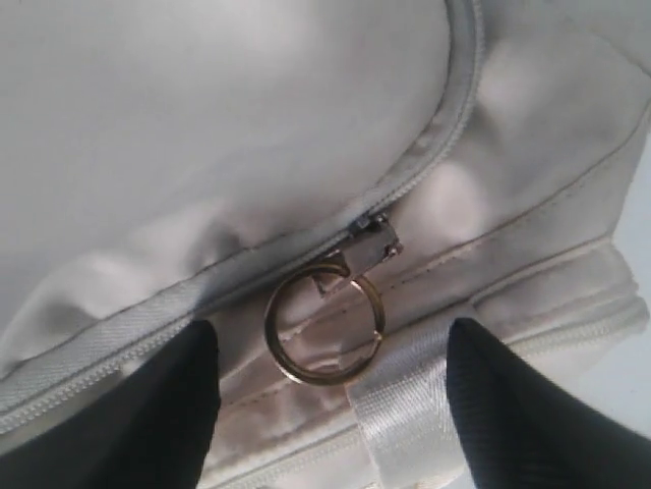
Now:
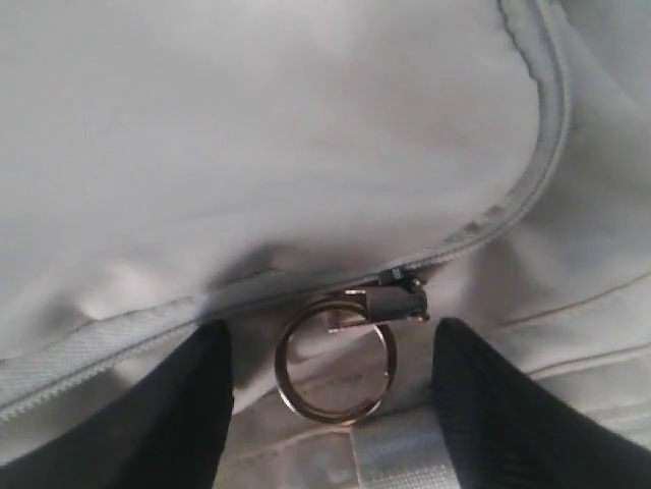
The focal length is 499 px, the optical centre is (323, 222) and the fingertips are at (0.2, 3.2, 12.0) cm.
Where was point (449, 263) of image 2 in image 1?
[409, 192]
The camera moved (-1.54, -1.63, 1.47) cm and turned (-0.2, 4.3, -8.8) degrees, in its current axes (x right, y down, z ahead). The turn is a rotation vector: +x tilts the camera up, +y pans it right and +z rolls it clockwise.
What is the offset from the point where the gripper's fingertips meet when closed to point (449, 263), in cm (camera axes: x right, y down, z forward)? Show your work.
Match in image 1: (409, 192)
Lens distortion: small
Corrected for the turn = (409, 192) rotated by (0.2, -4.3, 8.8) degrees = (375, 201)
Parallax in x = 375 − 449 = -74 px
Pixels from centre = 375 − 323 = 52 px
Depth = (focal length × move right − pixels from centre × move ahead) / parallax = (499 × (-1.54) − 52 × 1.47) / (-74) = (-768.46 − 76.44) / (-74) = -844.9 / (-74) = 11.4 cm
Right of the camera = (x − centre x) × depth / focal length = (449 − 323) × 11.4 / 499 = 2.9 cm
Down from the camera = (y − centre y) × depth / focal length = (263 − 222) × 11.4 / 499 = 0.9 cm
From the fingertips = (right, down, depth) − fingertips = (2.9, 0.9, 11.4) − (0.2, 3.2, 12.0) = (2.7, -2.3, -0.6) cm
Would closing now pinch that exact spot? no
